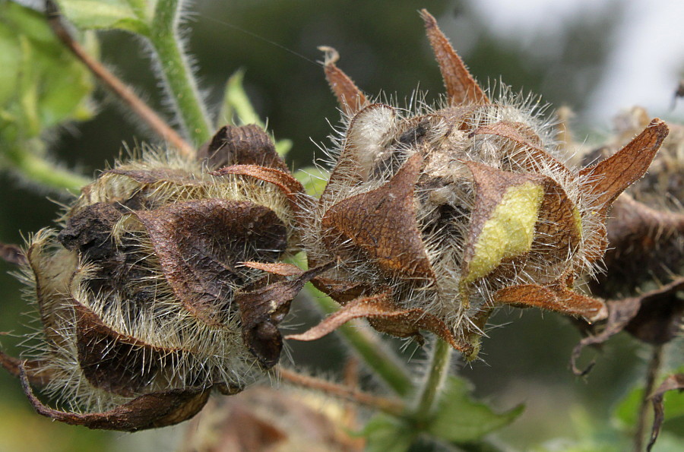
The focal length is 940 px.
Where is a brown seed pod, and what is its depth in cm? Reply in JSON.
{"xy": [457, 210], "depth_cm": 7.0}
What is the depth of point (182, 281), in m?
0.072
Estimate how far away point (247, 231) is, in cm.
7.6
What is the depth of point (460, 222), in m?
0.071
